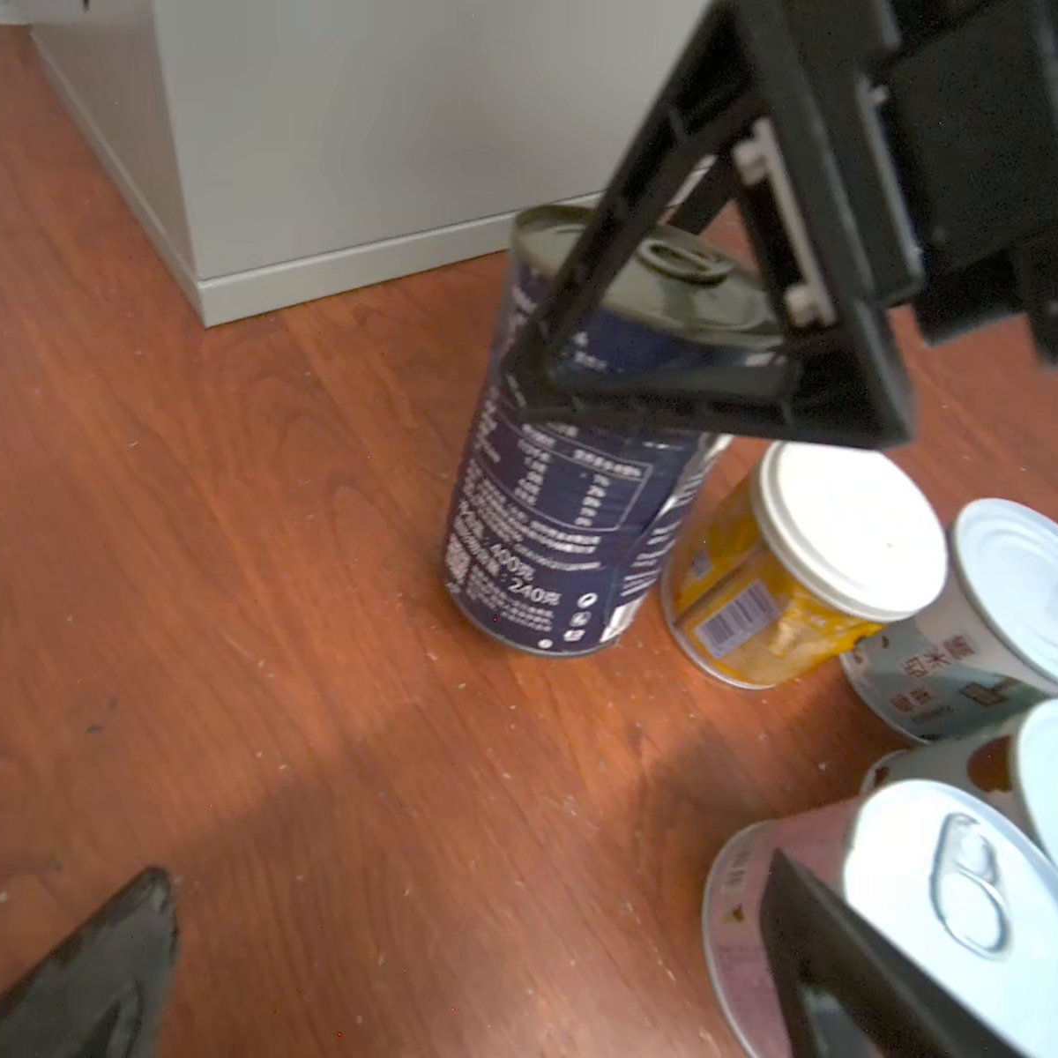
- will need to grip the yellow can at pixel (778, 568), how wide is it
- 6.5 cm
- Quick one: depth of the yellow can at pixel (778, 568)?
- 18.9 cm
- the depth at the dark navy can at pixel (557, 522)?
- 16.0 cm
